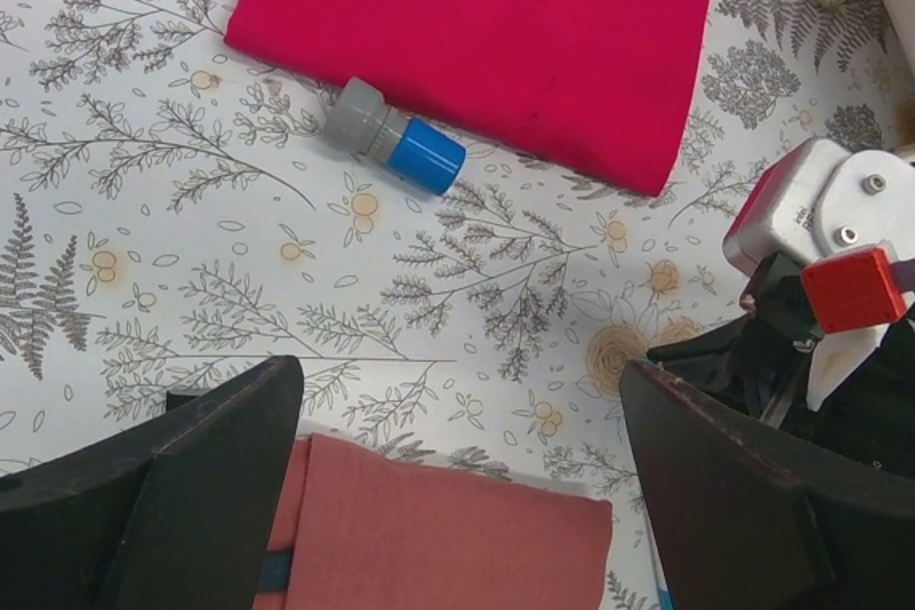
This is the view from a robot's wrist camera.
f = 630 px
Input: What distance lies between the red cloth @ 539,28 and the tips of the gripper in mm? Answer in JSON.
Output: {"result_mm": 243}
